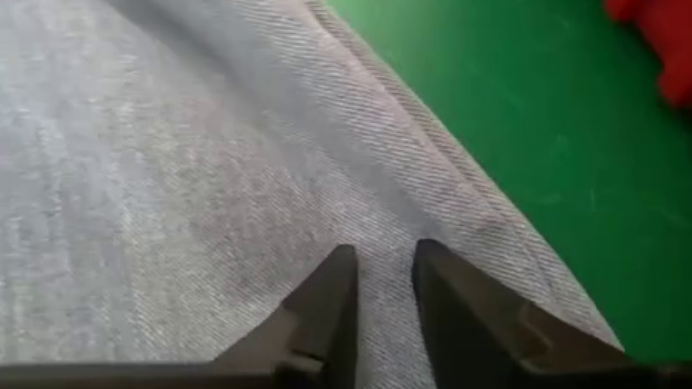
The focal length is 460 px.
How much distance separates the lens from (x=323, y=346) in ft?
0.205

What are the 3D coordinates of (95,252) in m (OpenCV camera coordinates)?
(-0.060, 0.014, 0.110)

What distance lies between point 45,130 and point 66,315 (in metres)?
0.049

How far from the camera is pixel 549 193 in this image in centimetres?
11.4

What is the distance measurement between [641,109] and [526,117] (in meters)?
0.031

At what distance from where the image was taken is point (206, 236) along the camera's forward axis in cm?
11.3

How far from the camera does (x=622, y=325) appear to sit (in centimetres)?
10.2

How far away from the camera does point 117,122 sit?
0.122m

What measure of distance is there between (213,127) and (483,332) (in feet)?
0.284

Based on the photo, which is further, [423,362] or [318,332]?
[423,362]

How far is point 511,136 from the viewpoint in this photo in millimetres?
121

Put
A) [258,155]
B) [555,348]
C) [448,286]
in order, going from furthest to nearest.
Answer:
[258,155], [448,286], [555,348]

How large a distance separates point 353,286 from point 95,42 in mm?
106

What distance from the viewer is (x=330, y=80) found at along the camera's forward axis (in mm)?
115

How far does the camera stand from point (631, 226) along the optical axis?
0.363 feet

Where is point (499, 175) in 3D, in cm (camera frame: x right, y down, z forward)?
(3.8, -0.5, 11.6)

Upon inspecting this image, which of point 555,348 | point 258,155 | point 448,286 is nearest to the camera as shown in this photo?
point 555,348

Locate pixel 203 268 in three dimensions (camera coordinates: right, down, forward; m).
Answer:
(-0.034, 0.018, 0.110)

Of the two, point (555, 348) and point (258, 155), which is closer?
point (555, 348)

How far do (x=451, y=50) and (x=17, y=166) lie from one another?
120 mm

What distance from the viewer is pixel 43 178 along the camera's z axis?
11.6cm

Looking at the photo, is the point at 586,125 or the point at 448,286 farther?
the point at 586,125
